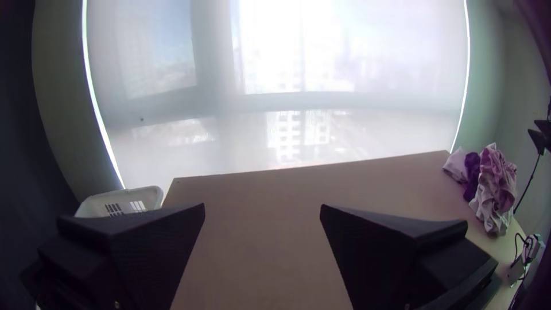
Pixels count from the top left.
Tell me if pixel (420, 111) is farther away than pixel (189, 81). Answer yes or no.
Answer:
yes
Quick check: how far is pixel (239, 72) from pixel (169, 99)? I need it in inches. A rough figure will do. Number only.
Answer:
10
distance from camera to pixel (169, 99)? I need it in inches. A rough figure will do. Number only.
Answer:
25
How far away from the viewer does pixel (239, 72) sit? I need it in inches. A rough figure will do. Number only.
Answer:
24
